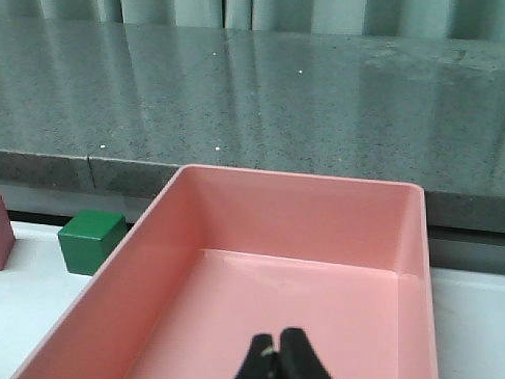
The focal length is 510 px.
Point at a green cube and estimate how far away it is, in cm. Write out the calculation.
Location: (92, 233)
Opposite edges: (66, 264), (108, 212)
Span in the image = √((108 - 66)² + (264 - 212)²) = 67 px
Actual span ≈ 6.7 cm
Distance = focal length · actual span / span in the image = 510 · 6.7 / 67 = 51.0 cm
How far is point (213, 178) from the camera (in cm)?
51.5
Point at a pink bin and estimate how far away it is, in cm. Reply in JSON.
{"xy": [237, 253], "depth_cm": 55.7}
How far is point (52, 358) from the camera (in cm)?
32.2
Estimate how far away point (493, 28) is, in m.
1.006
